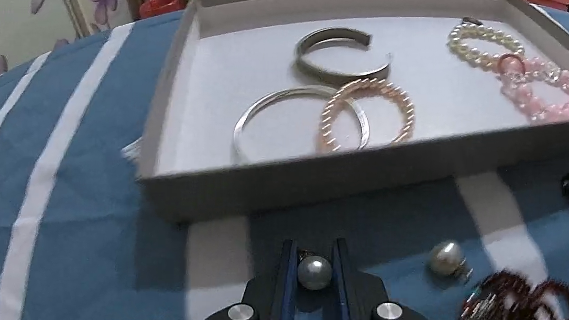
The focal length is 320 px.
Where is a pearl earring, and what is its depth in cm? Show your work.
Pixel: (314, 272)
Edge pixels: (313, 291), (314, 252)
Span in pixels = sqrt((314 - 313)^2 + (291 - 252)^2) = 39 px
Physical span ≈ 1.5 cm
Depth = focal length * physical span / span in pixels = 320 * 1.5 / 39 = 12.3 cm
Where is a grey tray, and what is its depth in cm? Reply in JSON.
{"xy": [263, 189], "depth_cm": 12.5}
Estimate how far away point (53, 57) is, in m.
0.268
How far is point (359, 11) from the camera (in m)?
0.262
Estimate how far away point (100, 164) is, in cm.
16.0
